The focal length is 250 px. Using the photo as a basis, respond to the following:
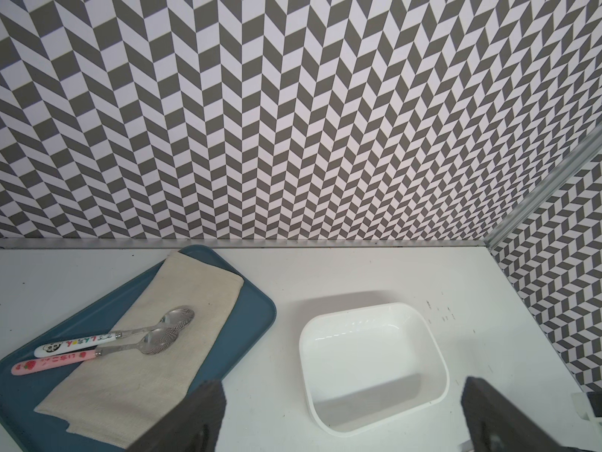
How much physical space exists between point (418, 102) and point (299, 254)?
0.359 metres

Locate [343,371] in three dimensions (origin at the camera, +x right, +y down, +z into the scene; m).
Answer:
(0.076, 0.239, 0.429)

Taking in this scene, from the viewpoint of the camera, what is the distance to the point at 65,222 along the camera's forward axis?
0.462 metres

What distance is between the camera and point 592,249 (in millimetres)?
526

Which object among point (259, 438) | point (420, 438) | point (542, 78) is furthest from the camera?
point (542, 78)

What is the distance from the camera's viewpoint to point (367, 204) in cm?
56.2

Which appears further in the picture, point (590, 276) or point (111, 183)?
point (590, 276)

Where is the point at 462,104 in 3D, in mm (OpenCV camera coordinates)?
(285, -199, 425)

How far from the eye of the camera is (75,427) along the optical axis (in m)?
0.331

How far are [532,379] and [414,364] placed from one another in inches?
11.42

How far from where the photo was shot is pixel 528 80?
0.410 metres

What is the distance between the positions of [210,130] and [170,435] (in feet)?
1.257

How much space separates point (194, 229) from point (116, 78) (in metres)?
0.260

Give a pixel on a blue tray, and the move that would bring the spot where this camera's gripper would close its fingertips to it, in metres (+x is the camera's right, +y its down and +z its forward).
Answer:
(250,324), offset (-0.096, 0.111, 0.360)

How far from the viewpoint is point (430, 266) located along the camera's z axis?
2.118 feet

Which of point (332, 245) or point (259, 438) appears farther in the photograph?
point (332, 245)

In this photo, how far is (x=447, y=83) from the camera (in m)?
0.393

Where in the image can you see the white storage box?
(305, 364)

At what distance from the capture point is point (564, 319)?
0.572 meters
